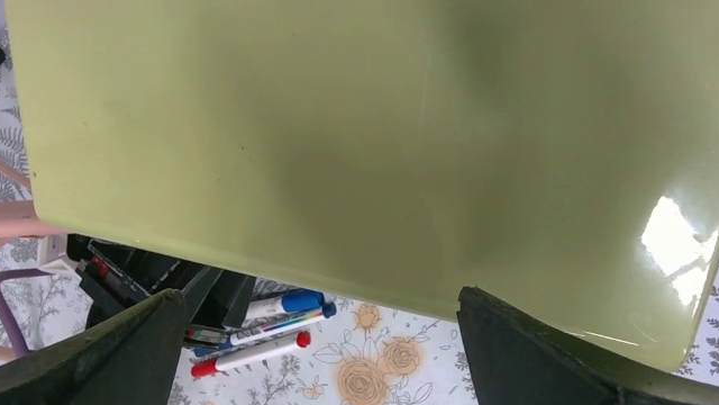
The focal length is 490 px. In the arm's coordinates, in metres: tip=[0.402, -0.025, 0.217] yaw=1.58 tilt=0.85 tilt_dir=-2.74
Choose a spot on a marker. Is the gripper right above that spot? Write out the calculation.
Marker: pixel (290, 343)
Going straight down, the gripper lands at: (357, 280)
Gap right in the picture: about -0.119 m
Gap up in the picture: about -0.090 m
Picture right, in the arm's axes = (cos(yaw), sin(yaw)) = (cos(1.58), sin(1.58)) = (-0.009, 1.000)
Picture up, in the arm's axes = (-sin(yaw), cos(yaw)) = (-1.000, -0.009)
Move = gap right * picture right + gap up * picture up = -0.119 * (-0.009, 1.000) + (-0.090) * (-1.000, -0.009) = (0.091, -0.118) m
Goal = tip + move = (0.402, -0.025) + (0.091, -0.118) = (0.493, -0.143) m
Distance to move = sqrt(0.091^2 + (-0.118)^2) = 0.149 m
Lined up (within 0.02 m)? 0.149 >= 0.02, so no
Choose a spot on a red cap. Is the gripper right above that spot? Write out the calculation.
Red cap: pixel (205, 368)
Going straight down, the gripper lands at: (357, 280)
Gap right in the picture: about -0.206 m
Gap up in the picture: about -0.125 m
Picture right, in the arm's axes = (cos(yaw), sin(yaw)) = (cos(1.58), sin(1.58)) = (-0.009, 1.000)
Picture up, in the arm's axes = (-sin(yaw), cos(yaw)) = (-1.000, -0.009)
Move = gap right * picture right + gap up * picture up = -0.206 * (-0.009, 1.000) + (-0.125) * (-1.000, -0.009) = (0.127, -0.205) m
Goal = tip + move = (0.402, -0.025) + (0.127, -0.205) = (0.529, -0.230) m
Distance to move = sqrt(0.127^2 + (-0.205)^2) = 0.241 m
Lined up (within 0.02 m)? 0.241 >= 0.02, so no
